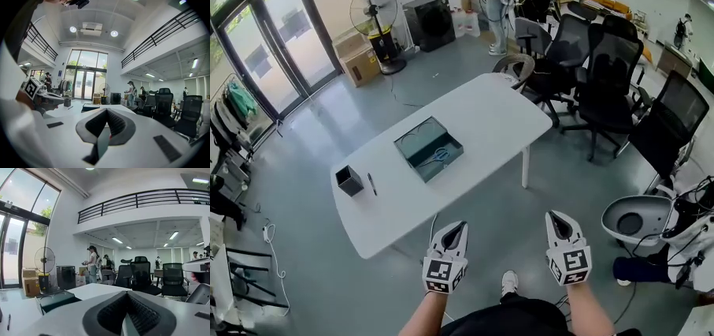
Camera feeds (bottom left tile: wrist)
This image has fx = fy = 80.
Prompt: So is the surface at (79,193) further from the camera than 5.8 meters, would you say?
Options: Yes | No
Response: No

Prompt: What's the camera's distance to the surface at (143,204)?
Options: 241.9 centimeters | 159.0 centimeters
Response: 241.9 centimeters

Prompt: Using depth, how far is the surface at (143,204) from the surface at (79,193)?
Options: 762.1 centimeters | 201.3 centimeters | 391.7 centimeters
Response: 391.7 centimeters

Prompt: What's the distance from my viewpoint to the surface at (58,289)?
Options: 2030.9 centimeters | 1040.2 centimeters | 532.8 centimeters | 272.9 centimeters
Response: 272.9 centimeters

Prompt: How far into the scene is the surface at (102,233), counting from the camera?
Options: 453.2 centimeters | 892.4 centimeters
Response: 453.2 centimeters

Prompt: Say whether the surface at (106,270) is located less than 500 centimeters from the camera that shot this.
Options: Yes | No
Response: Yes

